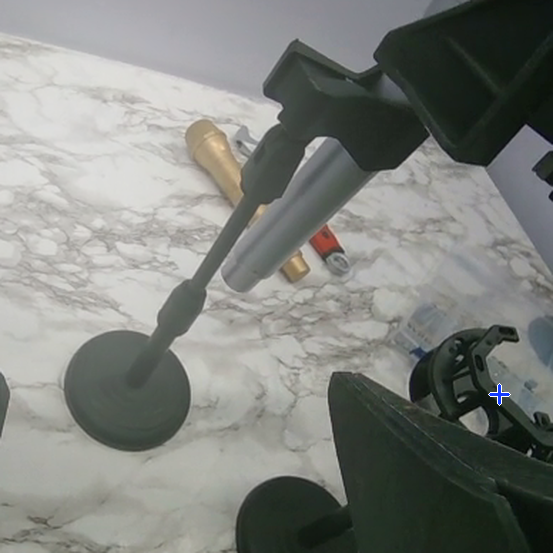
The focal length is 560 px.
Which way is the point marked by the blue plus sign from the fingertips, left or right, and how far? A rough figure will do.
19 centimeters right
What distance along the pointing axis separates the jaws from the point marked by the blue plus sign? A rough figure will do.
roughly 9 centimeters
